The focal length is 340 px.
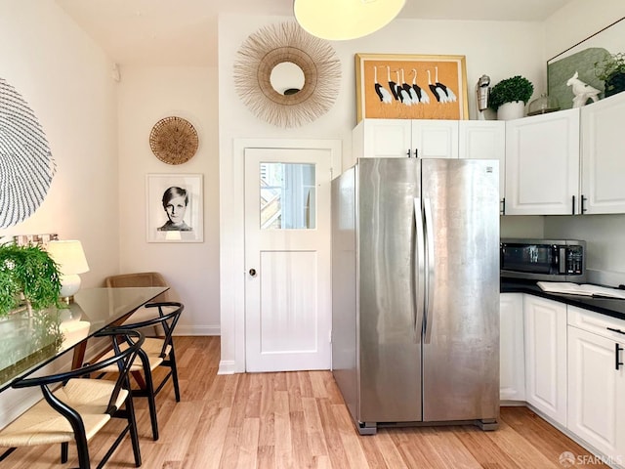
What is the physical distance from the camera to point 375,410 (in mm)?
2135

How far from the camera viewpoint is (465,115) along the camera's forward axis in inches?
113

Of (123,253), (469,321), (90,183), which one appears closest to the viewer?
(469,321)

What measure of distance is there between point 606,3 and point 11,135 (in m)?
4.25

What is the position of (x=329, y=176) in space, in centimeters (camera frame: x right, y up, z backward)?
(15, 52, -305)

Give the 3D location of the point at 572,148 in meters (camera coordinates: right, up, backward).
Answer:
(1.80, 0.60, -2.36)

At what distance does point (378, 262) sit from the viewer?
2.12 m

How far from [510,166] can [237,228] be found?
2271mm

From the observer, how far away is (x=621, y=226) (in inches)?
90.3

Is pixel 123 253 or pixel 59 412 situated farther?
pixel 123 253

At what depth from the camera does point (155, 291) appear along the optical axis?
97.0 inches

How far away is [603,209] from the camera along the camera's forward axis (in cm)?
220

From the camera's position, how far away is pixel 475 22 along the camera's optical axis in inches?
120

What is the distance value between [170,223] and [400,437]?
3.18m

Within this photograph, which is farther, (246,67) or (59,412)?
(246,67)

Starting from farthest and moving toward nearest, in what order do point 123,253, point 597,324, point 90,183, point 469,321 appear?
point 123,253, point 90,183, point 469,321, point 597,324

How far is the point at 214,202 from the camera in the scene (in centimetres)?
400

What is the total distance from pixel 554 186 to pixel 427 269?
1.24m

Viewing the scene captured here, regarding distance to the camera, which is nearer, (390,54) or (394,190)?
(394,190)

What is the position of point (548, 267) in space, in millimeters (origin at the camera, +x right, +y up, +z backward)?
(1702, -236, -2465)

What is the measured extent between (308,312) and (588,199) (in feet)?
7.33

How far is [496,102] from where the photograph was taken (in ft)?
9.25

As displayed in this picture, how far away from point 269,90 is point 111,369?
2389 mm
